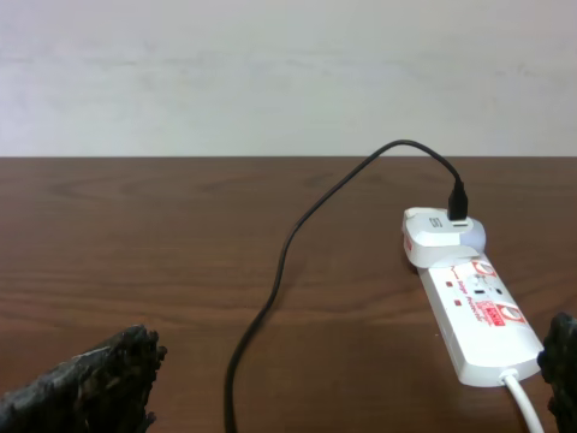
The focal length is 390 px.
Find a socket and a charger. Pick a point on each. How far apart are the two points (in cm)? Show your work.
Socket: at (475, 314), depth ≈ 29.5 cm
Charger: at (317, 206), depth ≈ 46.0 cm
Gap across the image ≈ 15.4 cm
Depth gap = 46.0 - 29.5 = 16.5 cm
Straight-line distance = sqrt(gap across the image^2 + depth gap^2) = sqrt(15.4^2 + 16.5^2) = 22.6 cm
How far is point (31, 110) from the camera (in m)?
0.557
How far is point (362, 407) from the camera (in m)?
0.255
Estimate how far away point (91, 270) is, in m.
0.369
